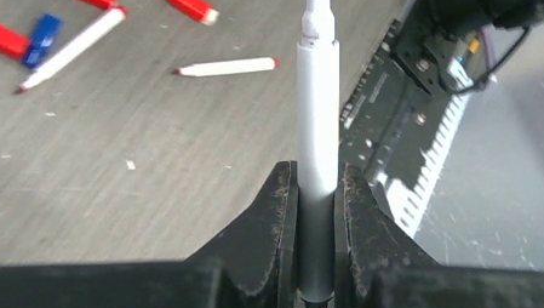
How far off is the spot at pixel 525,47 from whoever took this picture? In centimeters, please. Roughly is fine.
65 cm.

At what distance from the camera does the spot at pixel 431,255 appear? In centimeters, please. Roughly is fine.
49 cm.

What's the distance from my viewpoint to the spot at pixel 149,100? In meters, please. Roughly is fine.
0.36 m.

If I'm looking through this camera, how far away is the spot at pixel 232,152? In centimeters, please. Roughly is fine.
39 cm.

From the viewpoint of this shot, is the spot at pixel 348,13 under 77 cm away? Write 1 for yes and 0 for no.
1

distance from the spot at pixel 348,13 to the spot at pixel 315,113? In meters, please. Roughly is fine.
0.39 m.

